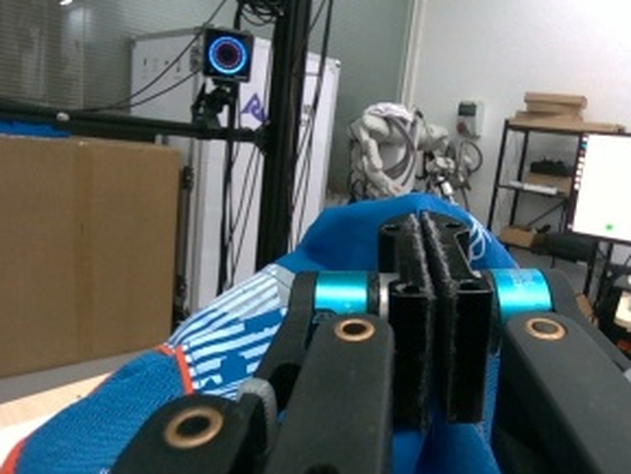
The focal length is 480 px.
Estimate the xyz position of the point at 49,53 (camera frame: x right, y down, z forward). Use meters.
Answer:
(-1.205, -0.839, 2.301)

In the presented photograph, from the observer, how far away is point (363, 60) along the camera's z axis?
3386 mm

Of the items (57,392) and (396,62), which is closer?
(57,392)

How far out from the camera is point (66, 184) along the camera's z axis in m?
1.84

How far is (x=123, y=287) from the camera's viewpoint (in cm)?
204.0

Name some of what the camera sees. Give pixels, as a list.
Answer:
- cap (234, 324)

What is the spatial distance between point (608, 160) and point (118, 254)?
1854mm

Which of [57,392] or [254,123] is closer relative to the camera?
[57,392]

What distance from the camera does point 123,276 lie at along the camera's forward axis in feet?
6.66

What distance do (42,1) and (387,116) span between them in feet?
6.05

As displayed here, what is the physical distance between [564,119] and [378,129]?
1.16 metres

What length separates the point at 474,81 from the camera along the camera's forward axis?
10.950 ft

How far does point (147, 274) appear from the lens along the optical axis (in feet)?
6.84

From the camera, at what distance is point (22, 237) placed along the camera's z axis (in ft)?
5.90

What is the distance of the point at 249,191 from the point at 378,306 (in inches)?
63.94

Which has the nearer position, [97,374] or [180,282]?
[97,374]

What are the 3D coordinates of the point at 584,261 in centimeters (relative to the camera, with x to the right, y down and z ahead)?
(162.2, 14.6, 269.7)

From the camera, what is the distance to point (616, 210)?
1.47 meters
